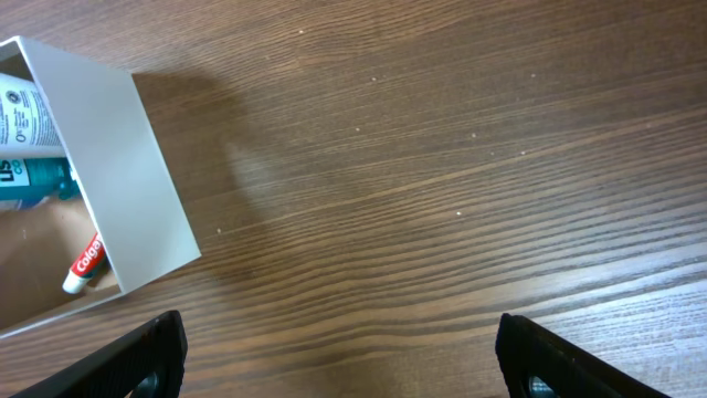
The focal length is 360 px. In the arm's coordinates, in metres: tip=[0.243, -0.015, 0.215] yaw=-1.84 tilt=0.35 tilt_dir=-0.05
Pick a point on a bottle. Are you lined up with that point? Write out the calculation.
Bottle: pixel (28, 132)
Spot straight below the gripper: (371, 215)
Offset right in the picture ≈ -0.226 m
Offset up in the picture ≈ 0.065 m
Picture right, in the arm's axes = (cos(yaw), sin(yaw)) = (cos(-1.84), sin(-1.84)) = (-0.266, -0.964)
Picture up, in the arm's axes = (-sin(yaw), cos(yaw)) = (0.964, -0.266)
Move = offset right · picture right + offset up · picture up = -0.226 · (-0.266, -0.964) + 0.065 · (0.964, -0.266) = (0.123, 0.201) m
New position = tip + move = (0.243, -0.015) + (0.123, 0.201) = (0.366, 0.186) m
Length of the move = √(0.123² + 0.201²) = 0.236 m
Lined up (within 0.02 m)? 0.236 ≥ 0.02, so no
